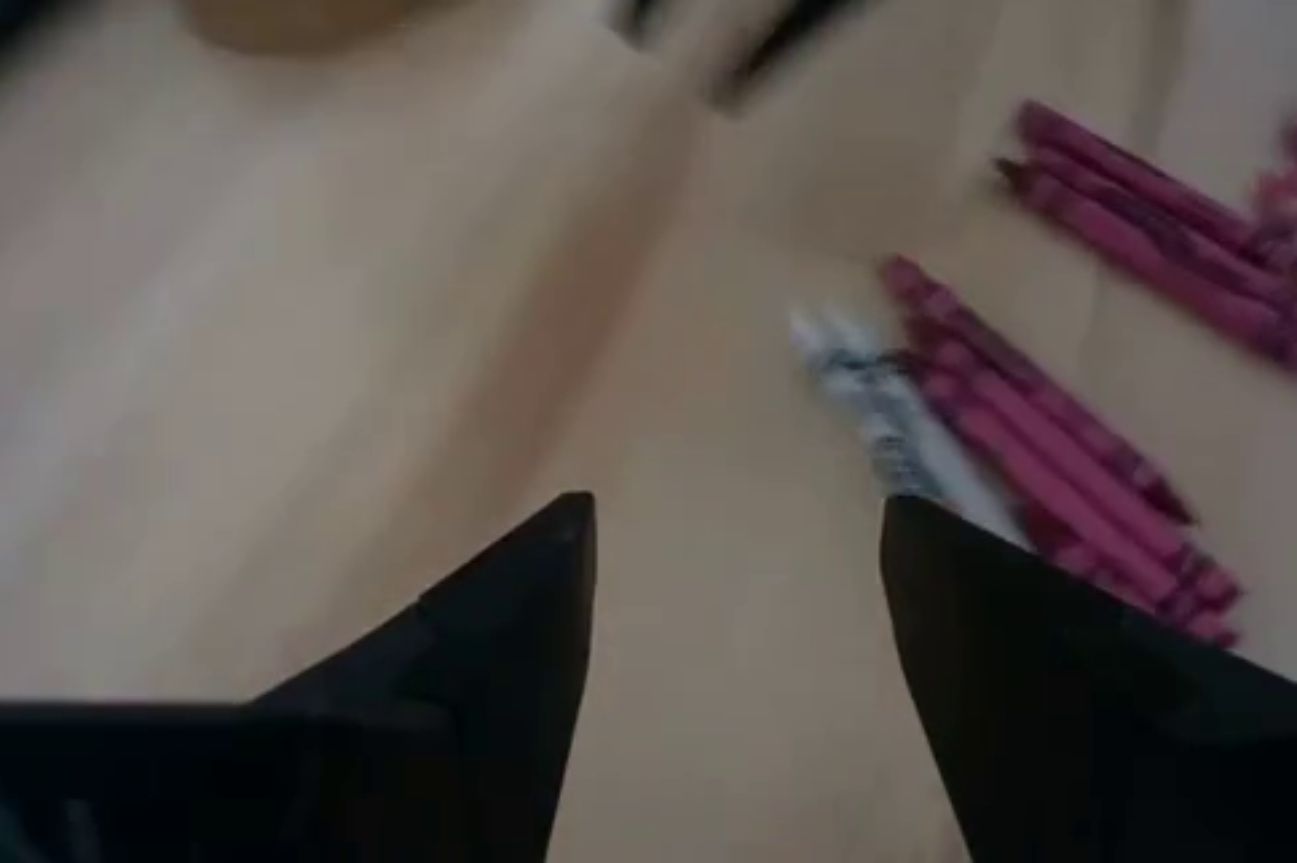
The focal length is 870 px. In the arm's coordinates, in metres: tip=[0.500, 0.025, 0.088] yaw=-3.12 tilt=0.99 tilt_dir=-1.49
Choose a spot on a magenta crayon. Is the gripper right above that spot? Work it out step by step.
Magenta crayon: pixel (1271, 336)
Where the gripper would land: (756, 721)
Error right in the picture ≈ 0.126 m
Error up in the picture ≈ 0.080 m
Picture right, in the arm's axes = (cos(yaw), sin(yaw)) = (cos(-3.12), sin(-3.12)) = (-1.000, -0.022)
Picture up, in the arm's axes = (-sin(yaw), cos(yaw)) = (0.022, -1.000)
Move = error right × picture right + error up × picture up = 0.126 × (-1.000, -0.022) + 0.080 × (0.022, -1.000) = (-0.124, -0.083) m
Goal = tip + move = (0.500, 0.025) + (-0.124, -0.083) = (0.376, -0.058) m
Distance to move = √((-0.124)² + (-0.083)²) = 0.149 m
Lined up (within 0.02 m)? 0.149 ≥ 0.02, so no
